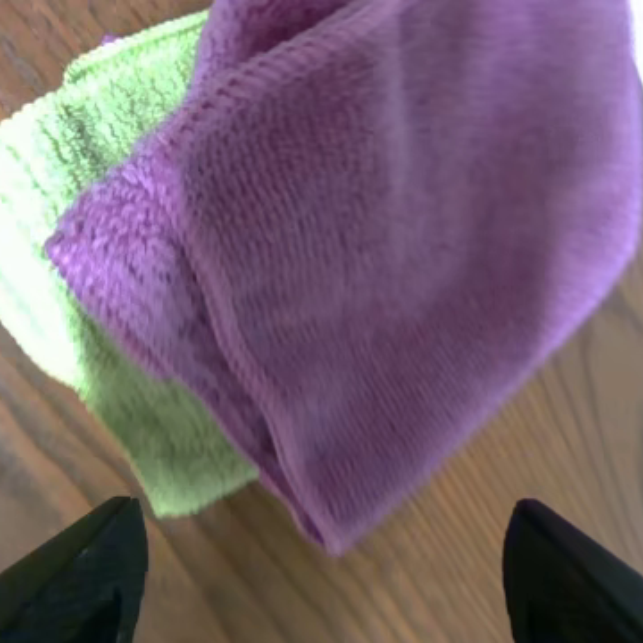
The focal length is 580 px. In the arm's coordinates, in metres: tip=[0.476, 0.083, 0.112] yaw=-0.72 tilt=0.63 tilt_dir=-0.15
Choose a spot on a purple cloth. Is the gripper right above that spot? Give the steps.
Purple cloth: at (345, 249)
Where the gripper would land: (184, 424)
Gap right in the image ≈ 0.021 m
Gap up in the image ≈ 0.045 m
Image right, in the arm's axes = (cos(yaw), sin(yaw)) = (cos(-0.72), sin(-0.72)) = (0.752, -0.659)
Image up, in the arm's axes = (-sin(yaw), cos(yaw)) = (0.659, 0.752)
Move = gap right * image right + gap up * image up = 0.021 * (0.752, -0.659) + 0.045 * (0.659, 0.752) = (0.045, 0.020) m
Target = tip + move = (0.476, 0.083) + (0.045, 0.020) = (0.521, 0.103) m
Length of the move = sqrt(0.045^2 + 0.020^2) = 0.049 m
Lined up (within 0.02 m)? 0.049 >= 0.02, so no
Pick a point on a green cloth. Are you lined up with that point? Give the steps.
Green cloth: at (52, 149)
Where the gripper would land: (184, 424)
Gap right in the image ≈ -0.029 m
Gap up in the image ≈ 0.066 m
Image right, in the arm's axes = (cos(yaw), sin(yaw)) = (cos(-0.72), sin(-0.72)) = (0.752, -0.659)
Image up, in the arm's axes = (-sin(yaw), cos(yaw)) = (0.659, 0.752)
Move = gap right * image right + gap up * image up = -0.029 * (0.752, -0.659) + 0.066 * (0.659, 0.752) = (0.022, 0.069) m
Target = tip + move = (0.476, 0.083) + (0.022, 0.069) = (0.498, 0.152) m
Length of the move = sqrt(0.022^2 + 0.069^2) = 0.072 m
Lined up (within 0.02 m)? 0.072 >= 0.02, so no
